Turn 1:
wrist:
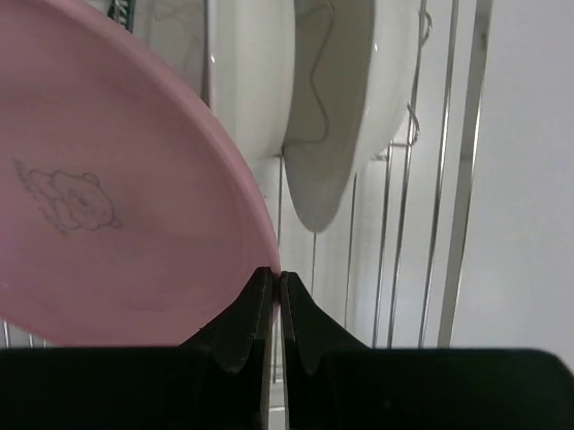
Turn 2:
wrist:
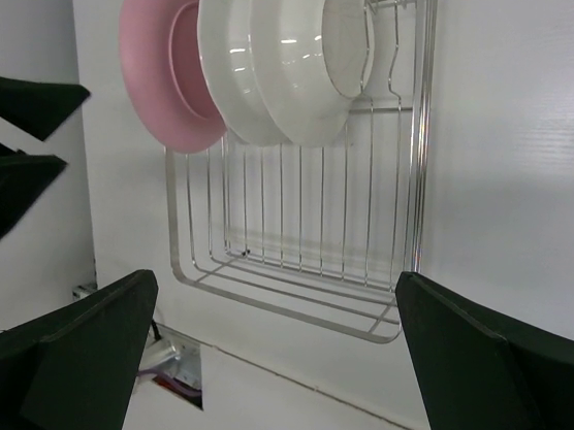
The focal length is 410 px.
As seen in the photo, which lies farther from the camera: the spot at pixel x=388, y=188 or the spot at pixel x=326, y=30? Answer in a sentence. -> It would be the spot at pixel x=388, y=188.
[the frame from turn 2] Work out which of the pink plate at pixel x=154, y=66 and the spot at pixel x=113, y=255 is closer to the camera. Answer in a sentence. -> That's the pink plate at pixel x=154, y=66.
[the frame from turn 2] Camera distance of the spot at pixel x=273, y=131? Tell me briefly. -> Roughly 40.8cm from the viewpoint.
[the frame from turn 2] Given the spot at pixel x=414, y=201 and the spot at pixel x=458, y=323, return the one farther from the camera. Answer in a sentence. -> The farther one is the spot at pixel x=414, y=201.
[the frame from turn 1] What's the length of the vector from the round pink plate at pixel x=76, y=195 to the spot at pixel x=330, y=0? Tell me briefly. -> Looks like 14.3cm.
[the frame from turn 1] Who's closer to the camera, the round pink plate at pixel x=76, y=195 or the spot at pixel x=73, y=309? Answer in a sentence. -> The round pink plate at pixel x=76, y=195 is the nearer one.
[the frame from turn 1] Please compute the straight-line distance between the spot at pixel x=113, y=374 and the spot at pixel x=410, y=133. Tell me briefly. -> Around 34.7cm, point to point.
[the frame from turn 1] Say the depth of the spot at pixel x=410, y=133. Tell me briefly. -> Looks like 34.7cm.
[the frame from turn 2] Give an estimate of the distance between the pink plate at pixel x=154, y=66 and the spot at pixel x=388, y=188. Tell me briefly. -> Close to 26.8cm.
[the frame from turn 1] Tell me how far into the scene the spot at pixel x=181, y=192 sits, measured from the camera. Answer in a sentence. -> That's 16.2cm.
